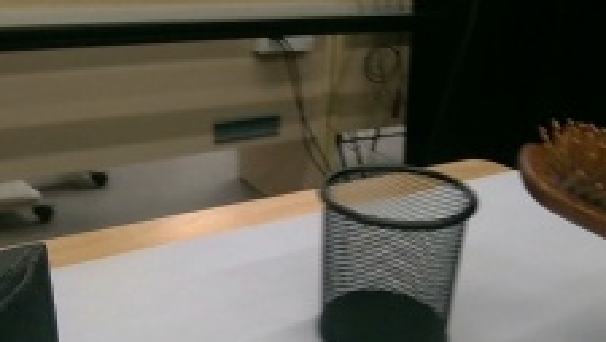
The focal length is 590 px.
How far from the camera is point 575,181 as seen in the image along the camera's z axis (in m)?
0.293

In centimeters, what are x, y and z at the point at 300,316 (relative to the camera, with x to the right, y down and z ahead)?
(-0.2, 9.8, 38.5)

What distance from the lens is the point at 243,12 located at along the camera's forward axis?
156.2 centimetres

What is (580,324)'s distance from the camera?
0.395 metres

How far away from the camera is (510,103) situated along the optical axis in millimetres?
1613

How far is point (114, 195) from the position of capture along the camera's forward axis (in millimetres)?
2100

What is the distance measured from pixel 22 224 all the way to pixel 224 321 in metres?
1.708

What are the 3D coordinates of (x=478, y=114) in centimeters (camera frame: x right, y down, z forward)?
(45.9, -14.6, 159.2)

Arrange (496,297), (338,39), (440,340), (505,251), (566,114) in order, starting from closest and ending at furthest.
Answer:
(440,340), (496,297), (505,251), (566,114), (338,39)

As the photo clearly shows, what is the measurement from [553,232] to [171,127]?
3.914 ft

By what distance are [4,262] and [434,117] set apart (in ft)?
5.195

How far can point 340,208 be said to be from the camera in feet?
1.019

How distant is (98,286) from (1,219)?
1.693m

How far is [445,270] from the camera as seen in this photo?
12.74 inches

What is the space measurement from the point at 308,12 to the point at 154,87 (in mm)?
477

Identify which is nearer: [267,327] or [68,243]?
[267,327]

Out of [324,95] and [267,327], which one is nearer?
[267,327]

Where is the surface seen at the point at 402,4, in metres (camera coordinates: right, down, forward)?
(0.292, -0.491, 1.809)

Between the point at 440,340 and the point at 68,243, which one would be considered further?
the point at 68,243

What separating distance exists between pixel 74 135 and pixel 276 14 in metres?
0.619

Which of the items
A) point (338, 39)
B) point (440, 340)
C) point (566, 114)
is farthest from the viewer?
point (338, 39)

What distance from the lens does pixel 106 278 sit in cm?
41.7

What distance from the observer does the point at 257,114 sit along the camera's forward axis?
169.1 centimetres
